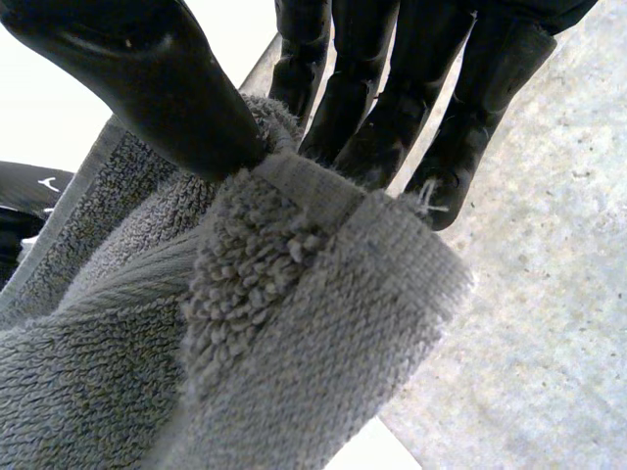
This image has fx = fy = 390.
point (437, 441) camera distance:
27.2 inches.
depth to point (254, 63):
39.1 inches.
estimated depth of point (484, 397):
26.2 inches.
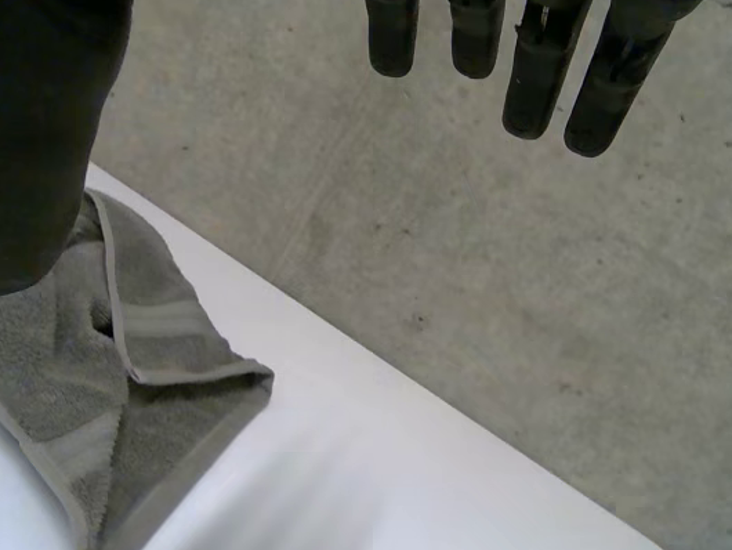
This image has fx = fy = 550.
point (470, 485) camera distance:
22.8 inches.
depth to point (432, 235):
27.8 inches.
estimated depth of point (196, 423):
17.0 inches.
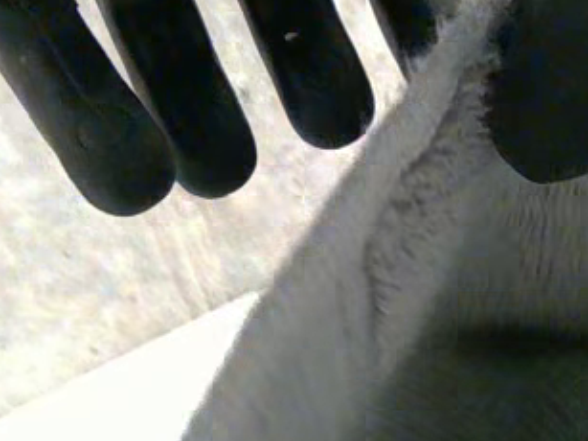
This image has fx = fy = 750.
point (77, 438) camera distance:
17.3 inches.
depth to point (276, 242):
24.7 inches.
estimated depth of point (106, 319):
22.3 inches.
